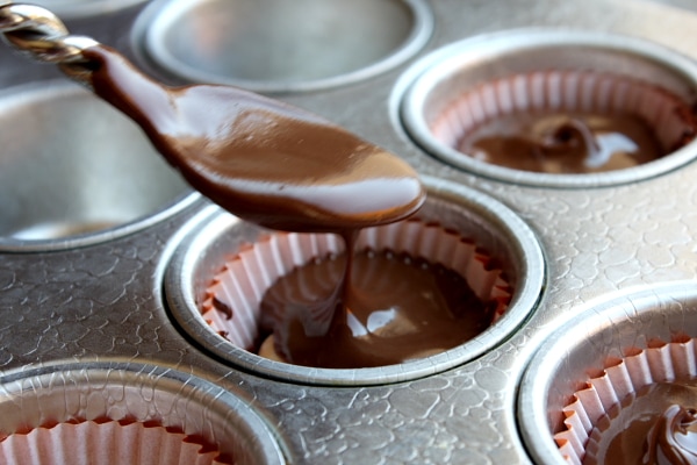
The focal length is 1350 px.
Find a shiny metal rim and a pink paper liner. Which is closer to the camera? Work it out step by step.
Shiny metal rim: at (363, 377), depth ≈ 23.4 cm
Pink paper liner: at (310, 247), depth ≈ 28.4 cm
Compare the depths: 23.4 < 28.4
Closer to the camera: shiny metal rim
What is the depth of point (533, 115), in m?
0.33
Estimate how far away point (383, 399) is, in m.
0.23
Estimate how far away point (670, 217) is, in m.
0.27
